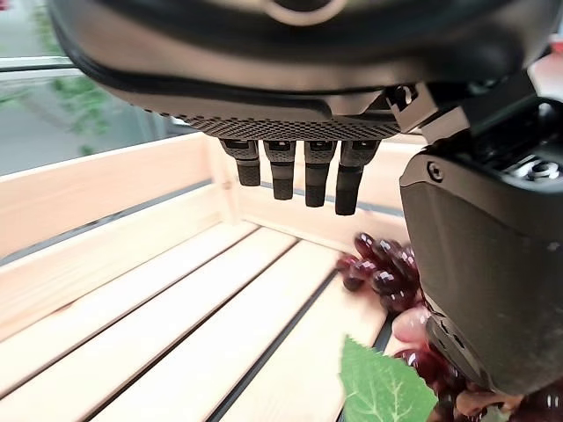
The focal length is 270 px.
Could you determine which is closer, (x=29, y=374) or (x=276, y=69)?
(x=276, y=69)

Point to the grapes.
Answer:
(382,277)

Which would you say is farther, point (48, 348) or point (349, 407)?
point (48, 348)

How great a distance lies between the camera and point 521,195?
51 millimetres

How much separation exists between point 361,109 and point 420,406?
0.389 feet

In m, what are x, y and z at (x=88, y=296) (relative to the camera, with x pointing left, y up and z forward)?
(0.221, -0.081, 0.284)

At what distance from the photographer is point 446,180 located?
64 mm

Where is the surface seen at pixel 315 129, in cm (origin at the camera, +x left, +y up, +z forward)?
(-0.6, 2.8, 8.3)

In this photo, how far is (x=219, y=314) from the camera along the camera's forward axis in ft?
0.838

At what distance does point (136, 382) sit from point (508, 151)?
252 mm

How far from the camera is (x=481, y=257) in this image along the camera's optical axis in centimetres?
6.7

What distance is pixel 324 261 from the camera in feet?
1.042

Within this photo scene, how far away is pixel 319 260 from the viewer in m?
0.320

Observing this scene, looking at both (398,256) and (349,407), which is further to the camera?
(398,256)

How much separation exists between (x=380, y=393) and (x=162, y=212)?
0.317m

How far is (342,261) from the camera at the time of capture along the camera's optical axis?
30.2 cm

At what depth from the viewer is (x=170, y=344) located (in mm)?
229

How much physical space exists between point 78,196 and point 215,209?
16.8 centimetres
